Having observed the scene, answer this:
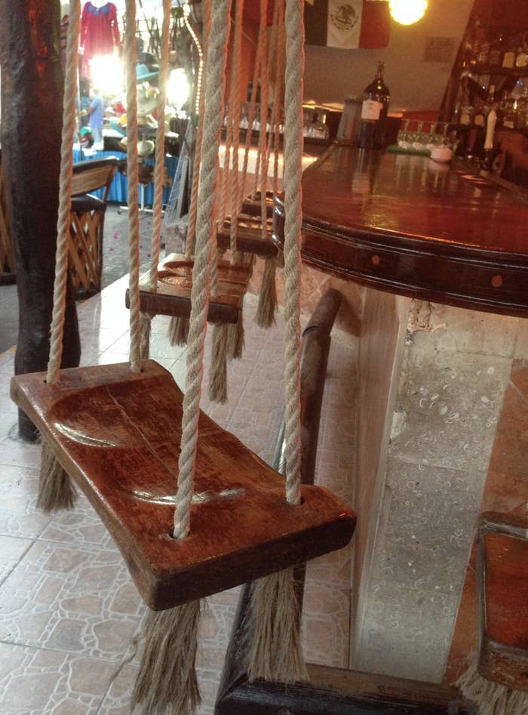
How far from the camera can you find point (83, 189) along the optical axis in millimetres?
4871

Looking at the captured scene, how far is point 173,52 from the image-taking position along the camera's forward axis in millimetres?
6797

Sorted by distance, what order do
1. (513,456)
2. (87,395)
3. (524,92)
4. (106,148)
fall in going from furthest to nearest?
(106,148) > (524,92) > (513,456) > (87,395)

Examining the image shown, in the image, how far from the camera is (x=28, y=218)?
2.56 meters

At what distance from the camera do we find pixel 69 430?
106 cm

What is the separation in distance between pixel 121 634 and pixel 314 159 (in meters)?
2.27

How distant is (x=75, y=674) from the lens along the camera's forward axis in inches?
69.9

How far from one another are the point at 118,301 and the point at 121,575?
2998 millimetres

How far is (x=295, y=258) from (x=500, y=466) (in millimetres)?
827

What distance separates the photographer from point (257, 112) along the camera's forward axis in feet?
14.9

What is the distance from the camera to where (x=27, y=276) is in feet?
8.77

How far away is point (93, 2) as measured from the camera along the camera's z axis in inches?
336

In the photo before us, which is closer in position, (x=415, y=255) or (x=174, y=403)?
(x=415, y=255)

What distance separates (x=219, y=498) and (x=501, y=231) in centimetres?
65

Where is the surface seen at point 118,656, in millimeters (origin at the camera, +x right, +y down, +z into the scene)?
(-426, 877, 1845)

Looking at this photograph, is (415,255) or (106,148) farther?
(106,148)

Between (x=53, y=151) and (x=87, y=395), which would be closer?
(x=87, y=395)

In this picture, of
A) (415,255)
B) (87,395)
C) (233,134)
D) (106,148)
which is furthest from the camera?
(106,148)

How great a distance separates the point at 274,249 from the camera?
85.1 inches

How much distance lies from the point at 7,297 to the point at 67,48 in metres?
4.40

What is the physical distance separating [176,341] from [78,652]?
974mm

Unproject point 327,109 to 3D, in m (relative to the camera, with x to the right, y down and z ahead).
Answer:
(0.50, -1.96, 4.97)

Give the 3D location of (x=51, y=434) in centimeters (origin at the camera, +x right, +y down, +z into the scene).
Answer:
(-35, 13, 104)
